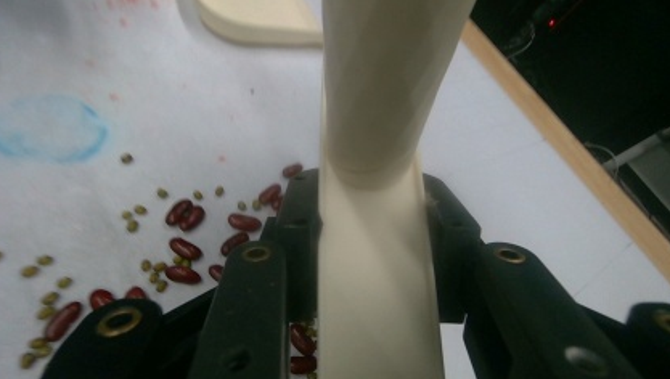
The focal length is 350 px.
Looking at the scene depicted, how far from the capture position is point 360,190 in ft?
0.310

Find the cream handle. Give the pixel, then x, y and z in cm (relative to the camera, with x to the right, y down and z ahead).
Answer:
(373, 118), at (0.9, -1.7, 8.1)

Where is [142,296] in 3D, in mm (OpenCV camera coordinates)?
(-85, 47, 154)

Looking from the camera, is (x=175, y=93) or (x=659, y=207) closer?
(x=175, y=93)

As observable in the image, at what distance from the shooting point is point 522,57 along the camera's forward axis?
169.5 centimetres

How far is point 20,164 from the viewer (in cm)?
16.7

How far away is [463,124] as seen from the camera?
12.42 inches

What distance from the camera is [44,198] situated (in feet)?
0.534

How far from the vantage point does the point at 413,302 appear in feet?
0.249

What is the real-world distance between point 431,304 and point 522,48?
6.305 ft

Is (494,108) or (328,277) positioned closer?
(328,277)

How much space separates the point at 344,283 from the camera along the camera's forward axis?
0.079 meters

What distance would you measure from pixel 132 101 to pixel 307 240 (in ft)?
0.597

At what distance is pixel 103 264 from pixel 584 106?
1.801 m

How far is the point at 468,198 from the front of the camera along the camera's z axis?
0.266 meters

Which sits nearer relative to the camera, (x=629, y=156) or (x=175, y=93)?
(x=175, y=93)

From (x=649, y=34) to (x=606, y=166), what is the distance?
490 millimetres

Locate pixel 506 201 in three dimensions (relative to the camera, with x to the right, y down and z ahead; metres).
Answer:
(0.138, 0.010, 0.280)
